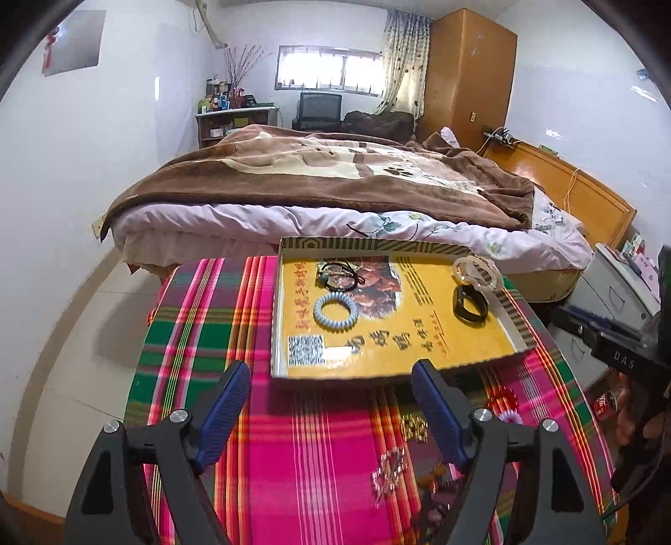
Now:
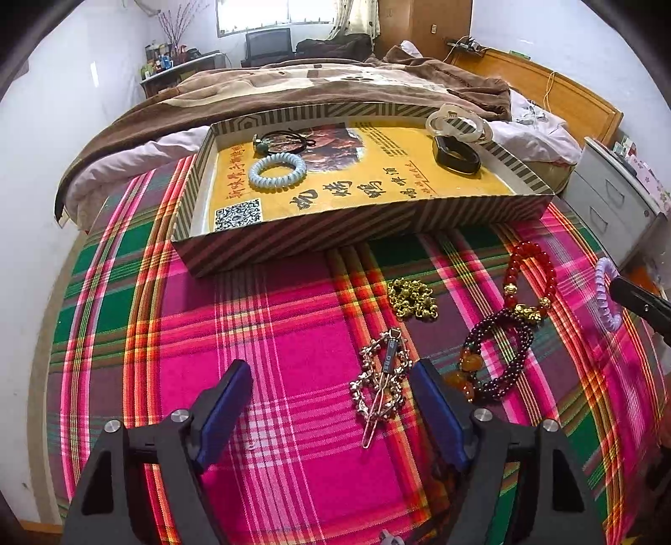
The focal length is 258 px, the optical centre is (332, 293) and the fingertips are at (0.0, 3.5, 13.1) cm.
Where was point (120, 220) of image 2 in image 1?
[195, 307]
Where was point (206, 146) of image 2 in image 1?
[278, 265]
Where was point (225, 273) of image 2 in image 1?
[298, 392]
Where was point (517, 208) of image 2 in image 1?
[503, 361]
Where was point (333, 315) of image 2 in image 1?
[366, 433]
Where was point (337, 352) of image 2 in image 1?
[366, 457]
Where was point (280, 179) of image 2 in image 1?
[339, 323]
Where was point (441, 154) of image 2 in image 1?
[458, 306]
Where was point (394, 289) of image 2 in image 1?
[404, 421]
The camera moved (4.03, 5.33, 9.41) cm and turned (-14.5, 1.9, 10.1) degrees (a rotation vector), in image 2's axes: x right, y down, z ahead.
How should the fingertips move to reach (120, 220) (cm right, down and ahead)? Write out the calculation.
Same point in image 1: (195, 307)
Lens distortion: too large to triangulate
Depth ≈ 19.8 cm
Right of the camera ≈ -22.8 cm
Down from the camera ≈ -7.8 cm
Offset = (right, down, depth) - fingertips = (-22.8, -7.8, 19.8) - (0.0, 3.5, 13.1) = (-22.8, -11.3, 6.7) cm
Between the fingers? no
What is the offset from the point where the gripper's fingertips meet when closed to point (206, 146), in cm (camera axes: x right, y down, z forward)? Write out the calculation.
Same point in image 1: (278, 265)
Lens distortion: too large to triangulate
Depth ≈ 21.9 cm
Right of the camera ≈ -13.4 cm
Down from the camera ≈ -15.6 cm
Offset = (right, down, depth) - fingertips = (-13.4, -15.6, 21.9) - (0.0, 3.5, 13.1) = (-13.4, -19.1, 8.8) cm
Between the fingers? no
